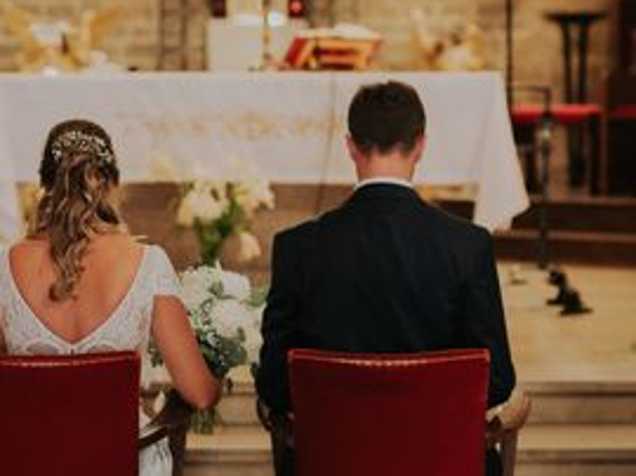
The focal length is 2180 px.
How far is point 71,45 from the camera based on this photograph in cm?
1060

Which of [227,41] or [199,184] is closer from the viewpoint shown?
[199,184]

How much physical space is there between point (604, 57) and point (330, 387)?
36.7ft

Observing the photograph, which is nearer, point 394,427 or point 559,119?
point 394,427

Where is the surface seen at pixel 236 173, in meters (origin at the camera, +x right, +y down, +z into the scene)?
(-0.31, -0.25, 8.27)

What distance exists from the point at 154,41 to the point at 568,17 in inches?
116

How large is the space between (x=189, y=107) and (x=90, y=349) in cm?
388

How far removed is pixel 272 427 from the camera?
4736 millimetres

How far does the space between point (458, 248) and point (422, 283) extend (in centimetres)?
11

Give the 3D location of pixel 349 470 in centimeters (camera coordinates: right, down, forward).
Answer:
(7, 47, 447)

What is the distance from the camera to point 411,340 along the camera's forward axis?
4.66 m

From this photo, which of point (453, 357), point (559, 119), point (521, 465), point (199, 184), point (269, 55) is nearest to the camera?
point (453, 357)

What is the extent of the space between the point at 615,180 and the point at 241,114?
5114 millimetres

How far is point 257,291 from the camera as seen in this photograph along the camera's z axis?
551 cm

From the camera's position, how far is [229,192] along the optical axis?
797cm

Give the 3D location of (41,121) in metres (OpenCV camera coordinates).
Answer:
(-1.10, -0.46, 8.67)

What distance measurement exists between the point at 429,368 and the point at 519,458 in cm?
230

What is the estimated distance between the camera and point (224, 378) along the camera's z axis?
5.29 meters

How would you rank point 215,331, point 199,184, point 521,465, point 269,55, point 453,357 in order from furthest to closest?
point 269,55 → point 199,184 → point 521,465 → point 215,331 → point 453,357

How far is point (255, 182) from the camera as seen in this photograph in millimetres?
8000

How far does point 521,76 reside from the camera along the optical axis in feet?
50.3

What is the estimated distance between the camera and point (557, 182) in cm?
1474

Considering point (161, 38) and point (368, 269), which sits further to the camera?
point (161, 38)
